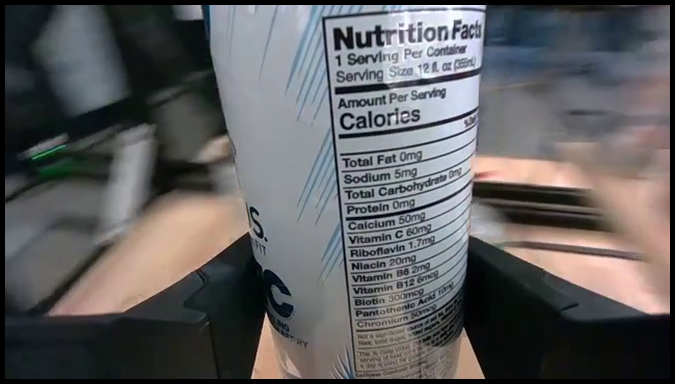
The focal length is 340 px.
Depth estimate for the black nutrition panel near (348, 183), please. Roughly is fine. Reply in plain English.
The range from the camera to the black nutrition panel near (348, 183) is 60 millimetres.

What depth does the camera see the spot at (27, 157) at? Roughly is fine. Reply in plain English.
From where the picture was taken, the spot at (27, 157) is about 455 millimetres away.

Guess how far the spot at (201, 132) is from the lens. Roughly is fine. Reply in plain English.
Seen from the camera, the spot at (201, 132) lies at a depth of 577 millimetres.

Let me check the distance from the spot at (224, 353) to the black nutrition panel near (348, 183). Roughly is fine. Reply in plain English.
The spot at (224, 353) and the black nutrition panel near (348, 183) sit about 43 millimetres from each other.

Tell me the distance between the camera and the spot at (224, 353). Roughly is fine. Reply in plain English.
Measured from the camera, the spot at (224, 353) is 68 millimetres away.

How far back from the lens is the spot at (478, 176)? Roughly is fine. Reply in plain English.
The spot at (478, 176) appears at a camera distance of 558 millimetres.

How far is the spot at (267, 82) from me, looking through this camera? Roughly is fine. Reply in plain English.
In camera coordinates, the spot at (267, 82) has a depth of 56 millimetres.

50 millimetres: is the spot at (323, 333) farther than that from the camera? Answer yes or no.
Yes.

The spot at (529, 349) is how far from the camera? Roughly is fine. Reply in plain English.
The image puts the spot at (529, 349) at a depth of 67 millimetres.

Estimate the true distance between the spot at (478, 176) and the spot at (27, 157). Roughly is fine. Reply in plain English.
The Euclidean distance from the spot at (478, 176) to the spot at (27, 157) measures 664 millimetres.

